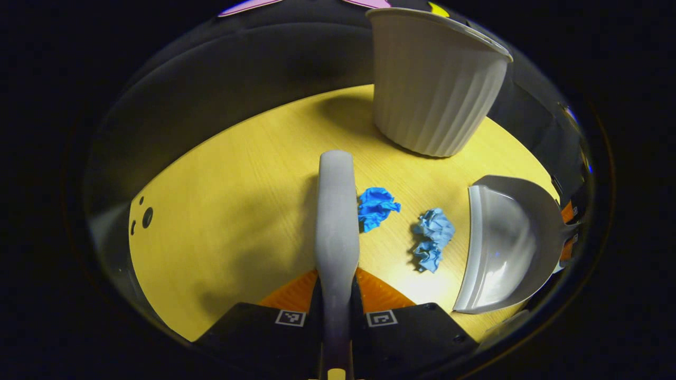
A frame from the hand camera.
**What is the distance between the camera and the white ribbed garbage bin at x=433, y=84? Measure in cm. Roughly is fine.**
13 cm.

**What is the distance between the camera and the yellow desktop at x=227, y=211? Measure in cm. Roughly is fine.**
19 cm.

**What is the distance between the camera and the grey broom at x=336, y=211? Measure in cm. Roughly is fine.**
13 cm.

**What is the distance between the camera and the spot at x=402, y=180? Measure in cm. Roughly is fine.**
22 cm.

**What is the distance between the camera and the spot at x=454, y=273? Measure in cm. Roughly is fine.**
15 cm.

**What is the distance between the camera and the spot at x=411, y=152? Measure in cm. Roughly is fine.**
25 cm.

